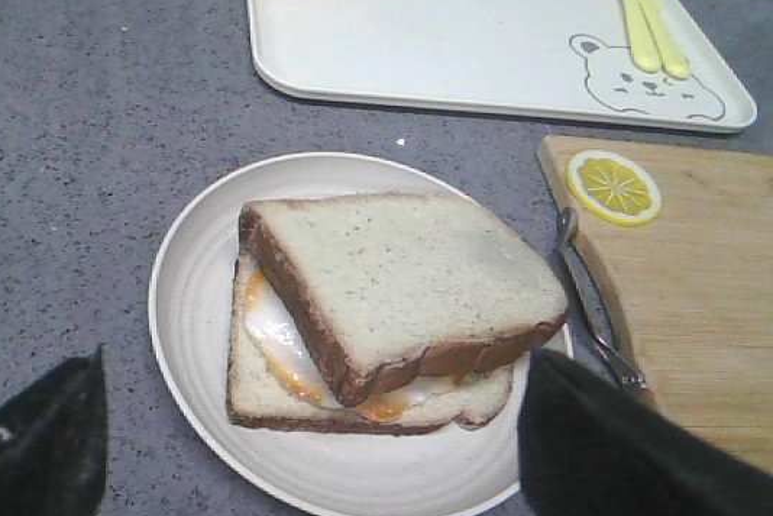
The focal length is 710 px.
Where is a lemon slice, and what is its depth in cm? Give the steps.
Pixel: (607, 181)
Endpoints: (570, 163), (657, 211)
Size in the image = √((657 − 570)² + (211 − 163)²) = 99 px
True size ≈ 5.7 cm
Distance = focal length × true size ÷ size in the image = 710 × 5.7 ÷ 99 = 40.9 cm
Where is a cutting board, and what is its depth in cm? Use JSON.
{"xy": [683, 280], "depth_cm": 39.5}
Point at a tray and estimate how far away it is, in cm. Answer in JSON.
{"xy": [475, 15], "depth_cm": 54.9}
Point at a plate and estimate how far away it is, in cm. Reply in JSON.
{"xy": [436, 479], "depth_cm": 30.2}
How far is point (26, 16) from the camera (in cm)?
44.5
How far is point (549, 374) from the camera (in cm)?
9.7
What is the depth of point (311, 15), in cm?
50.5
